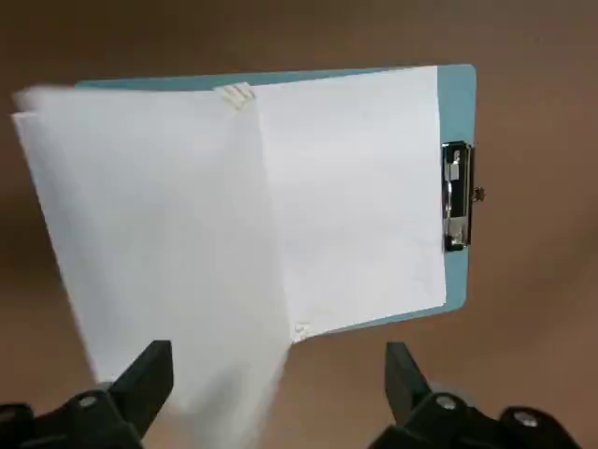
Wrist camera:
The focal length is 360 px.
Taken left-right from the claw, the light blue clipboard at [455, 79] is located 13.4 cm right.
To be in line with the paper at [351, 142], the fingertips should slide 4.7 cm right.
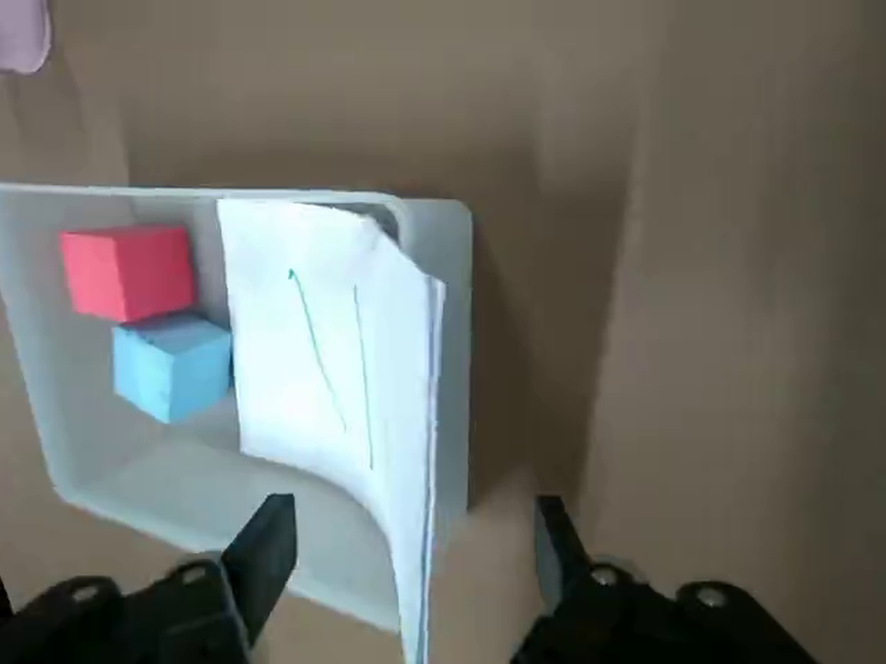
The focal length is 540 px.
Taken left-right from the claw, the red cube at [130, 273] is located 22.0 cm left.
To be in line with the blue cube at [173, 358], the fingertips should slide 18.9 cm left.
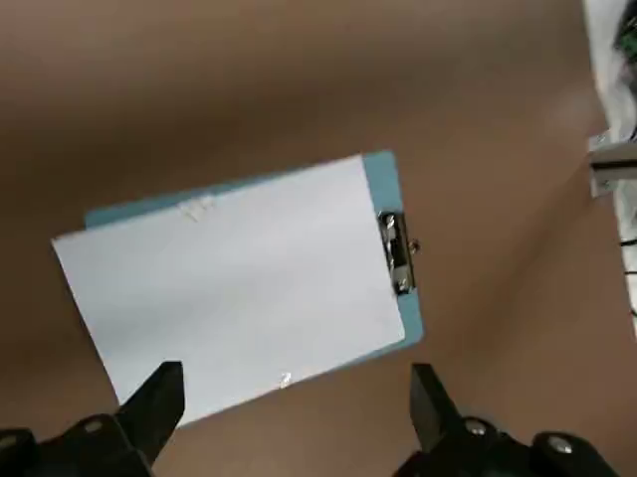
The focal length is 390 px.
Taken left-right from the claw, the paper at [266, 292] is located 5.1 cm left.
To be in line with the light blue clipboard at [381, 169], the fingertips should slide 7.0 cm right.
